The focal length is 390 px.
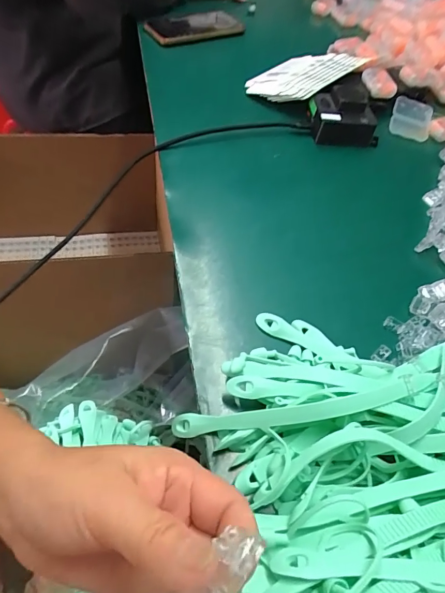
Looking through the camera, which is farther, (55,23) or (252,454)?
(55,23)

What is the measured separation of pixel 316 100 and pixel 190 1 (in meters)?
0.333

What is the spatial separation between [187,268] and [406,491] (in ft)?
0.823

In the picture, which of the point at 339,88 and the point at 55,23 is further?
the point at 55,23

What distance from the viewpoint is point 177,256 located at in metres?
0.385

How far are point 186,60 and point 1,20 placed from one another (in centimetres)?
47.5

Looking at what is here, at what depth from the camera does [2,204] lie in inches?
36.82

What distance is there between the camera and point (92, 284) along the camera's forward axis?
69.7 centimetres

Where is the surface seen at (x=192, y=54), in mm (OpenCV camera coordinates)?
(-49, -398, 647)

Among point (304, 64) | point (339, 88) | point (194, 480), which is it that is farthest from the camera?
point (304, 64)

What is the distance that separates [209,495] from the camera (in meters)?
0.179

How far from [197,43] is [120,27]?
18.6cm

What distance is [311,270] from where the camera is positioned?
1.319 feet

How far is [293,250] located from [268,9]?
569 millimetres

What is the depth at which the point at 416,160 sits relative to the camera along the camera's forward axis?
20.39 inches

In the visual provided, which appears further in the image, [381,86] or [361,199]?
[381,86]

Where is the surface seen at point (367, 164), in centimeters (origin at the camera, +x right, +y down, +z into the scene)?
(18.2, -16.6, 49.6)

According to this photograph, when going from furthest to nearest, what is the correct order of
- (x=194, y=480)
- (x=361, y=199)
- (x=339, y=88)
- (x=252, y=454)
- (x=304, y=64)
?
(x=304, y=64) → (x=339, y=88) → (x=361, y=199) → (x=252, y=454) → (x=194, y=480)

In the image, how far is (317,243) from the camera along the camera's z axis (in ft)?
1.382

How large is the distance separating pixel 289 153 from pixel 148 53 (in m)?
0.361

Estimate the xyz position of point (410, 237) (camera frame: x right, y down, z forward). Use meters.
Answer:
(0.207, -0.064, 0.432)

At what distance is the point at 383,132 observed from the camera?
53.7 centimetres

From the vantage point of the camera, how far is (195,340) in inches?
13.20
